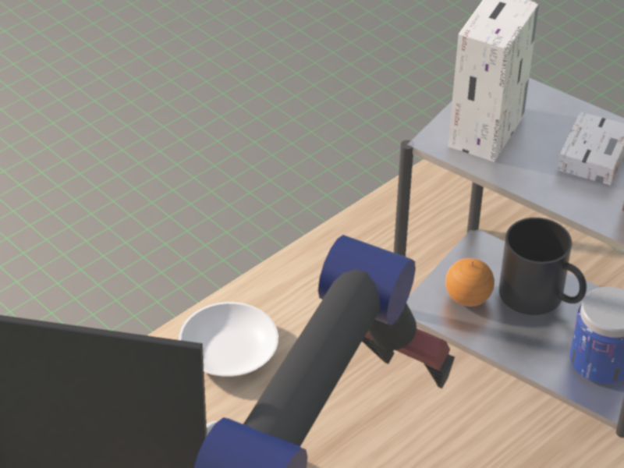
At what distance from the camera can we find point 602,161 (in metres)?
1.942

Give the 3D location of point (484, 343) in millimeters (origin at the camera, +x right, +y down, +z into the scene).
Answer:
(226, 144, 2163)

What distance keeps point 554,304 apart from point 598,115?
11.39 inches

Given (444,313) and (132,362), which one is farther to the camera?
(444,313)

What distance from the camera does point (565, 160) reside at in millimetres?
1953

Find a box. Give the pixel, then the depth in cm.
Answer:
(593, 149), 195.7 cm

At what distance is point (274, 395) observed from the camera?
61.07 inches

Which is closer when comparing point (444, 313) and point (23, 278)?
point (444, 313)

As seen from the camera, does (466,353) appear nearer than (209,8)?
Yes

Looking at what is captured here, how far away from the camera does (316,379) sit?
5.186ft

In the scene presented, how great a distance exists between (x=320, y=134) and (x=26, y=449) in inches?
70.98

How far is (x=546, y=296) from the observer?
7.144ft

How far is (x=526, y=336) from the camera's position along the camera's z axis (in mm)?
2173

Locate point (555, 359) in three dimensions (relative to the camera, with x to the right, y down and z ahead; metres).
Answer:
(0.316, 0.164, 2.144)

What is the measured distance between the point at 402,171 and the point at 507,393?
1.078 ft

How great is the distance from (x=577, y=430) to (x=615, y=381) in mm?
85

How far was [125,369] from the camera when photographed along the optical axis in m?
1.586

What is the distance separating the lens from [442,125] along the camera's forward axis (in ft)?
6.646
